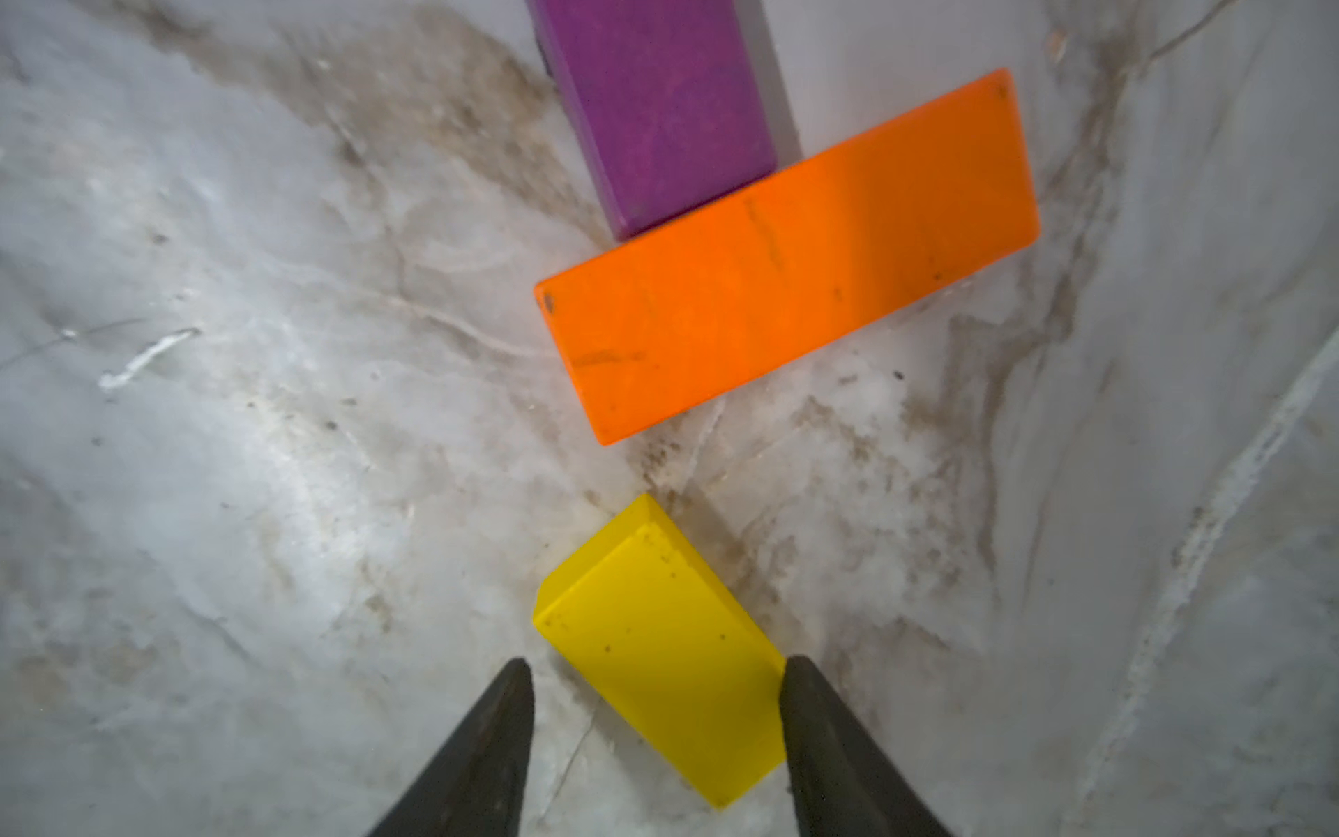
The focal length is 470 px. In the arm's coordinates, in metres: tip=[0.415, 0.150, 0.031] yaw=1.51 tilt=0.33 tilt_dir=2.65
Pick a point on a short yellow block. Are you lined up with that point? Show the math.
Short yellow block: pixel (667, 646)
Going straight down, the gripper lands at: (662, 682)
Offset right in the image ≈ 0.000 m
Offset up in the image ≈ 0.010 m
Image right, in the arm's axes = (cos(yaw), sin(yaw)) = (cos(1.51), sin(1.51)) = (0.061, 0.998)
Image up, in the arm's axes = (-sin(yaw), cos(yaw)) = (-0.998, 0.061)
Move = offset right × image right + offset up × image up = 0.000 × (0.061, 0.998) + 0.010 × (-0.998, 0.061) = (-0.010, 0.001) m
Target = tip + move = (0.415, 0.150) + (-0.010, 0.001) = (0.405, 0.151) m
Length of the move = √((-0.010)² + 0.001²) = 0.010 m
Lined up (within 0.02 m)? 0.010 < 0.02, so yes
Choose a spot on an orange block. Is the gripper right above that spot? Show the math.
Orange block: pixel (789, 252)
Going straight down, the gripper lands at: (662, 682)
Offset right in the image ≈ 0.021 m
Offset up in the image ≈ 0.077 m
Image right, in the arm's axes = (cos(yaw), sin(yaw)) = (cos(1.51), sin(1.51)) = (0.061, 0.998)
Image up, in the arm's axes = (-sin(yaw), cos(yaw)) = (-0.998, 0.061)
Move = offset right × image right + offset up × image up = 0.021 × (0.061, 0.998) + 0.077 × (-0.998, 0.061) = (-0.076, 0.026) m
Target = tip + move = (0.415, 0.150) + (-0.076, 0.026) = (0.339, 0.176) m
Length of the move = √((-0.076)² + 0.026²) = 0.080 m
Lined up (within 0.02 m)? 0.080 ≥ 0.02, so no
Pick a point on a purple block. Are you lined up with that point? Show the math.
Purple block: pixel (660, 109)
Going straight down, the gripper lands at: (662, 682)
Offset right in the image ≈ -0.002 m
Offset up in the image ≈ 0.097 m
Image right, in the arm's axes = (cos(yaw), sin(yaw)) = (cos(1.51), sin(1.51)) = (0.061, 0.998)
Image up, in the arm's axes = (-sin(yaw), cos(yaw)) = (-0.998, 0.061)
Move = offset right × image right + offset up × image up = -0.002 × (0.061, 0.998) + 0.097 × (-0.998, 0.061) = (-0.097, 0.004) m
Target = tip + move = (0.415, 0.150) + (-0.097, 0.004) = (0.318, 0.154) m
Length of the move = √((-0.097)² + 0.004²) = 0.097 m
Lined up (within 0.02 m)? 0.097 ≥ 0.02, so no
